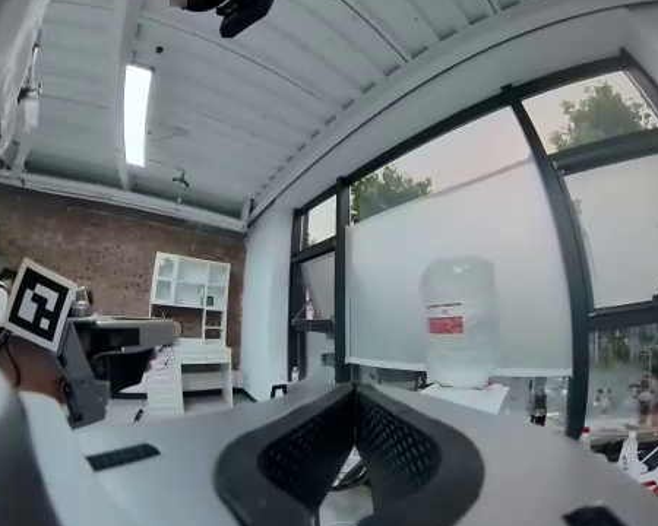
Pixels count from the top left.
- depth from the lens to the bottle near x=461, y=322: 2 ft.
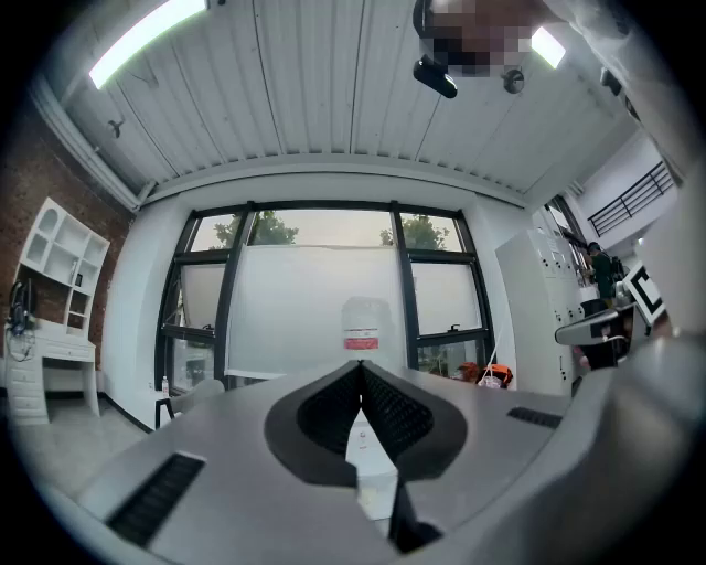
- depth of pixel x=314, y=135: 4 ft.
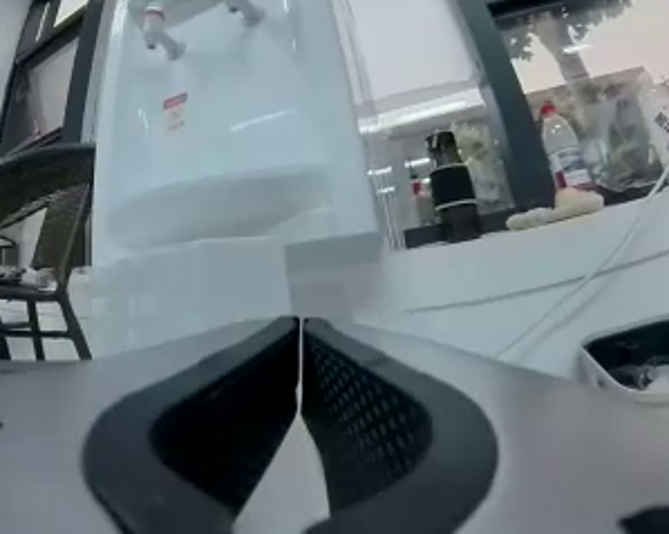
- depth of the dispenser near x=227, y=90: 1 ft.
